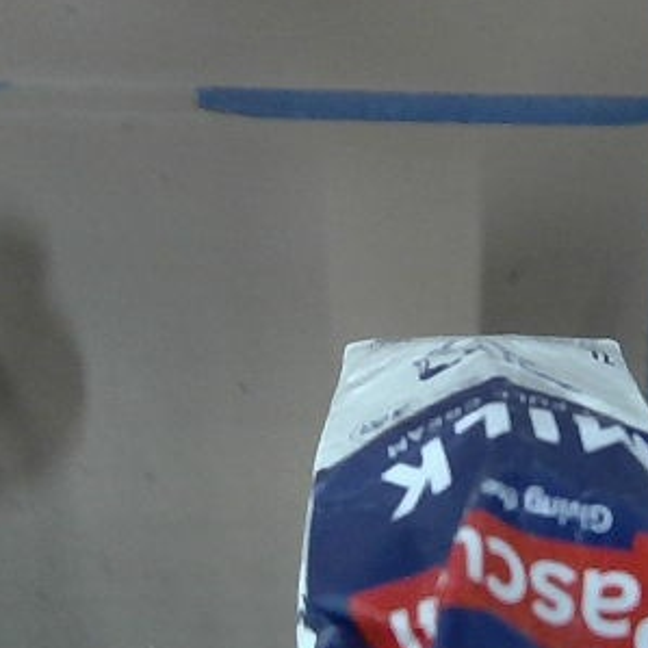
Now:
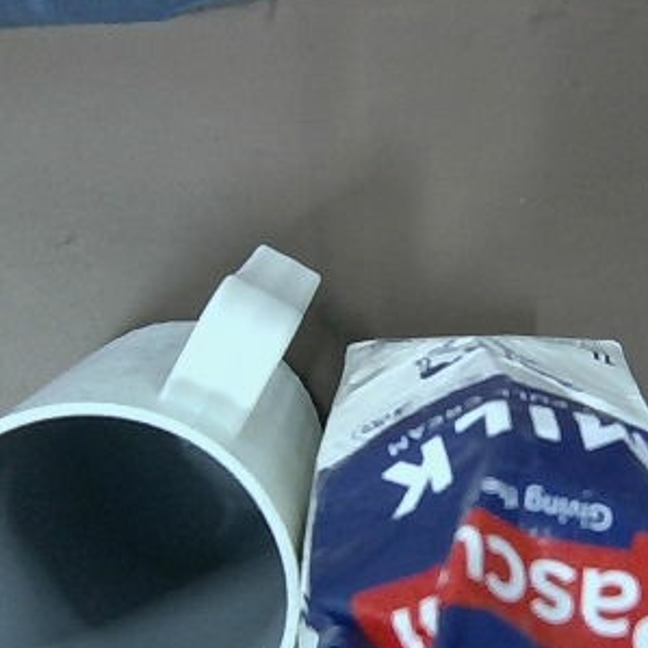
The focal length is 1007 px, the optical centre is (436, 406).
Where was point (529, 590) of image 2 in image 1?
moved
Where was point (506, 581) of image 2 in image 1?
moved
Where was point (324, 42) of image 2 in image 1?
out of view
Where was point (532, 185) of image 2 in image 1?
[127, 254]
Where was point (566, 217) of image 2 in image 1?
[156, 281]
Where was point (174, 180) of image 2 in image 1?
out of view
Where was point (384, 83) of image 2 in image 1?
[8, 168]
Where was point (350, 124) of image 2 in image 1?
out of view
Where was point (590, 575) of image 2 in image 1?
moved
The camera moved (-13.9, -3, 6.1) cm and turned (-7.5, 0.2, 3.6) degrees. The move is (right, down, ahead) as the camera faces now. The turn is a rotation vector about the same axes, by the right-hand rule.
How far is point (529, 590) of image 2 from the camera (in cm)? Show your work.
Match in image 1: it moved, so can't triangulate
Estimated depth ≈ 13.0 cm
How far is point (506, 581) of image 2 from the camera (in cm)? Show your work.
Match in image 1: it moved, so can't triangulate
Estimated depth ≈ 13.1 cm
